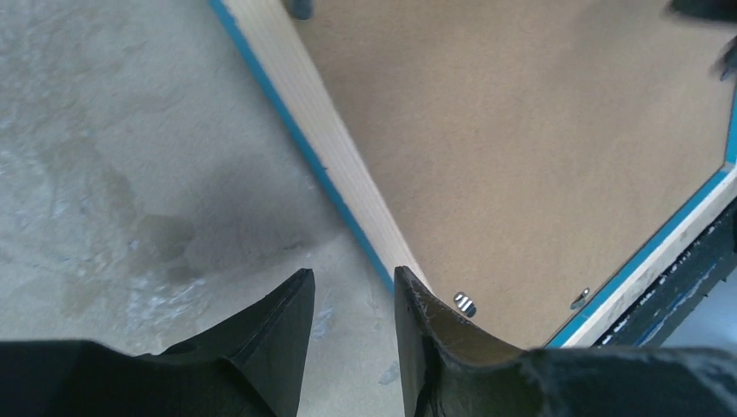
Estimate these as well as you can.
How far off is the surface at [148, 321] from the surface at [326, 291]? No need to be exact. Don't use digits. seven centimetres
I need the actual distance from the surface at [47, 251] to the surface at [134, 195], not the on-screen one. No need to be exact. Don't use digits. three centimetres
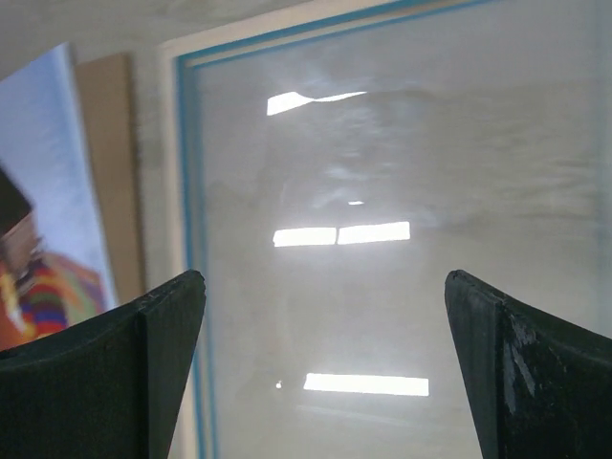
How far off is the surface at [524, 282] from the surface at [99, 323]? No need to be exact. Don't use digits. twenty-four centimetres
I need the actual distance from the surface at [386, 39] to the surface at [3, 295], not the on-screen one. No need to be exact. Don't use digits. fifty-two centimetres
